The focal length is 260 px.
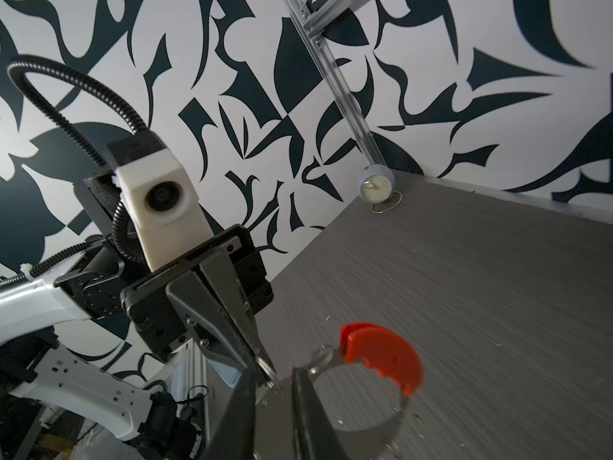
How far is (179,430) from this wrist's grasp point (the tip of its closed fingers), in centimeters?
54.5

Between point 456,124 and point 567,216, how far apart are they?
22.0 centimetres

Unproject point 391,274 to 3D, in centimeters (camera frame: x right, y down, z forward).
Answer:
(16.2, 8.3, 53.1)

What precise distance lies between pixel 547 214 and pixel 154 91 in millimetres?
776

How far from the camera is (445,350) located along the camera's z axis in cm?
39.2

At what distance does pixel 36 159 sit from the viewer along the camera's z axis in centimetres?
49.3

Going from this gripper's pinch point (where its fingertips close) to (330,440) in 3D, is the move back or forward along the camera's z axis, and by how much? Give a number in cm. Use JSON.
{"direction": "back", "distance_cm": 3.1}

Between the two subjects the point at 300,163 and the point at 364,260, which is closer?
the point at 364,260

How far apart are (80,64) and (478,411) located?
867 mm

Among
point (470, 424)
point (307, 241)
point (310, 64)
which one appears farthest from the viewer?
point (307, 241)

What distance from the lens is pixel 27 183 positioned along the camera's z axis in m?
0.50

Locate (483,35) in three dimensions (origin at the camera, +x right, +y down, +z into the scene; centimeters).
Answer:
(24.2, -25.4, 39.6)

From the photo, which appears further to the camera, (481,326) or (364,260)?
(364,260)

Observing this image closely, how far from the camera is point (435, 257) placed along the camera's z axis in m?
0.50

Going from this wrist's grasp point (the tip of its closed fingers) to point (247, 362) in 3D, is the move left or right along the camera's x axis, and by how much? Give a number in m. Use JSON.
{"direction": "left", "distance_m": 0.018}

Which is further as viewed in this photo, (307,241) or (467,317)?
(307,241)

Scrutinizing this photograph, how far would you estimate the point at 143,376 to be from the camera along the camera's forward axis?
762mm

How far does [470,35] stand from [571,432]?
1.531 feet

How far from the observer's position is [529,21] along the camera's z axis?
35.2cm

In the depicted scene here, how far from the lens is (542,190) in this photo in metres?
0.49

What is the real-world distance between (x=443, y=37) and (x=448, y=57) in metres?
0.03

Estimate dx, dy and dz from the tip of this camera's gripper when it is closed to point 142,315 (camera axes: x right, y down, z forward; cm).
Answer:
(-9.4, 0.1, 6.2)

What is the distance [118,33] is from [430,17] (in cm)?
59.1

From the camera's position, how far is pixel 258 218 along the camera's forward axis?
0.75 m

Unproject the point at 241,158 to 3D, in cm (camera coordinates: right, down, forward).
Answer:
(-18.1, -17.9, 68.0)

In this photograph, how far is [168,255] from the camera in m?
0.17

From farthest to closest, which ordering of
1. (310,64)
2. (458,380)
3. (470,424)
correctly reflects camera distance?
1. (310,64)
2. (458,380)
3. (470,424)
